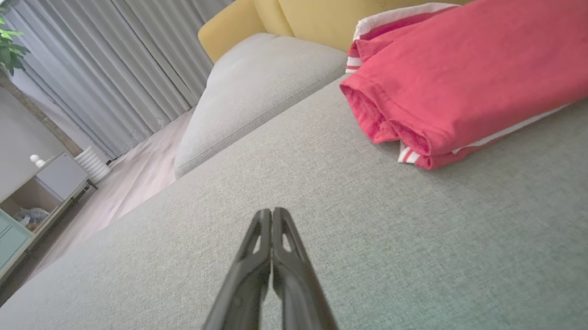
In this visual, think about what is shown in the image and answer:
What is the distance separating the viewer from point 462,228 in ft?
0.545

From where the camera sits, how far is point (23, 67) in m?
2.818

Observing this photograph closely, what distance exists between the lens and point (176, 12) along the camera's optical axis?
308.5 cm

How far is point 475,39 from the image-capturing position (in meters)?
0.234

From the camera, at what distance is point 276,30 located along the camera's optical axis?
77.06 inches

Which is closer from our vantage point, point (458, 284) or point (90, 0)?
point (458, 284)

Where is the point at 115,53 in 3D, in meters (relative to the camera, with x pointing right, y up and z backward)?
(-2.003, 1.262, -3.086)

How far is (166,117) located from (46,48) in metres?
1.418

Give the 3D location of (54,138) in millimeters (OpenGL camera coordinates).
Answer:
(-2601, 307, -2831)

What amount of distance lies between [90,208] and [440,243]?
2.757 metres

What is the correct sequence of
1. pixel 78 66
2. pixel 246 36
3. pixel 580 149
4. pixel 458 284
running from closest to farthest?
1. pixel 458 284
2. pixel 580 149
3. pixel 246 36
4. pixel 78 66

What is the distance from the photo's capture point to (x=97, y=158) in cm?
291.1

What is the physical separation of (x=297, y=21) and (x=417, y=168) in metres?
1.203

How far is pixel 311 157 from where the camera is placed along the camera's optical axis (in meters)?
0.286

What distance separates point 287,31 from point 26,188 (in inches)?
95.22

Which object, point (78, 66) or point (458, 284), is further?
point (78, 66)

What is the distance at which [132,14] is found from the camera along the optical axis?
2.985 meters

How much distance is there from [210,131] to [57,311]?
1.635 ft

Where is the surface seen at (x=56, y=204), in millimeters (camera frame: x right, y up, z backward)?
(-2062, -337, -2212)

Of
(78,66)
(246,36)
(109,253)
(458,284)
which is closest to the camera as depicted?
(458,284)

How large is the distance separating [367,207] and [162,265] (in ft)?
0.670

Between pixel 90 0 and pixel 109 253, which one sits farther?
pixel 90 0

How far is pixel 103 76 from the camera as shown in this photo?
3.148 metres
